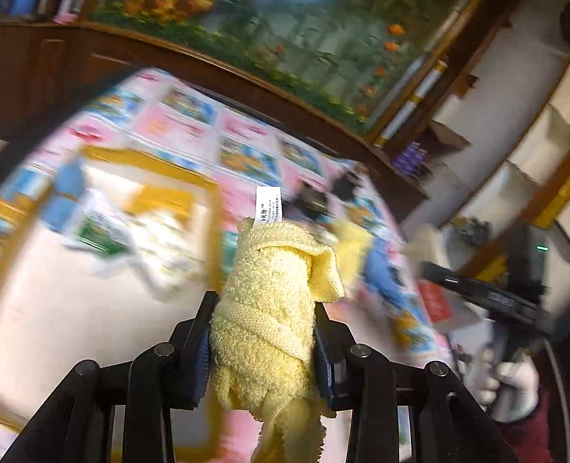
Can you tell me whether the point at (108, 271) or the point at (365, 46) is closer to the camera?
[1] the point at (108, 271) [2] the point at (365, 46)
1
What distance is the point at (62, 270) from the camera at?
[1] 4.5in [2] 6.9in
2
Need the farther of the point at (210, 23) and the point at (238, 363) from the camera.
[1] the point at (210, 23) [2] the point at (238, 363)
1
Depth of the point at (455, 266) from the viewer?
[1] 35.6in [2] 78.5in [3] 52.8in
3
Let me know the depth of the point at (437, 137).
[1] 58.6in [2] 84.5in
1
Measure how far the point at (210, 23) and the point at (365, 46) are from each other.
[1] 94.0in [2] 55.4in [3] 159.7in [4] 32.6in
4
